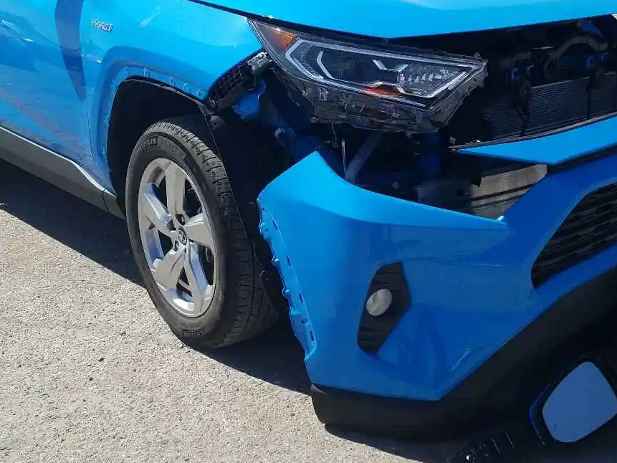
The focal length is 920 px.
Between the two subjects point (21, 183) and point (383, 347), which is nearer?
point (383, 347)

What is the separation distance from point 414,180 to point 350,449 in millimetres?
853

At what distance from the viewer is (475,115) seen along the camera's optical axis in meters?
2.76

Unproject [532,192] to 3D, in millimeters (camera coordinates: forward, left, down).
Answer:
(2496, -613, -106)

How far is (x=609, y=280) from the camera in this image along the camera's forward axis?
2.74 meters

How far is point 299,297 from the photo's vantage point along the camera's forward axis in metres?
2.69

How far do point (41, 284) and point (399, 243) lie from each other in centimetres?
231

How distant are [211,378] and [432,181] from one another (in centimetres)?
121

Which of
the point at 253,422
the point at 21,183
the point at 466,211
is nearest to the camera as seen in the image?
the point at 466,211

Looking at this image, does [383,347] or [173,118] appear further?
[173,118]

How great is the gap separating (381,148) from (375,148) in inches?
1.2

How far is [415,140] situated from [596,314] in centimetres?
77

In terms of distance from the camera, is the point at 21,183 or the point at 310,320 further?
the point at 21,183

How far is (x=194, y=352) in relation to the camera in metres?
3.52

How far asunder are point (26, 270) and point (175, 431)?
5.73 feet

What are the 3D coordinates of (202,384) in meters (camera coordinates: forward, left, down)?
(3.28, 0.37, 0.53)

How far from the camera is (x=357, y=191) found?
250 centimetres

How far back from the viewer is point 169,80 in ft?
10.1

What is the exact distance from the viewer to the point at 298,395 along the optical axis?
3.15 meters

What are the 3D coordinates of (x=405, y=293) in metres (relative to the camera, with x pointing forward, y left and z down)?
(2.52, -0.27, 0.17)

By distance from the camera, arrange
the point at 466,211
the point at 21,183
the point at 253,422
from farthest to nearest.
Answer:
the point at 21,183
the point at 253,422
the point at 466,211

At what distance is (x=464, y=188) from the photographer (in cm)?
254

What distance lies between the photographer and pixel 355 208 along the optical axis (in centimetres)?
248
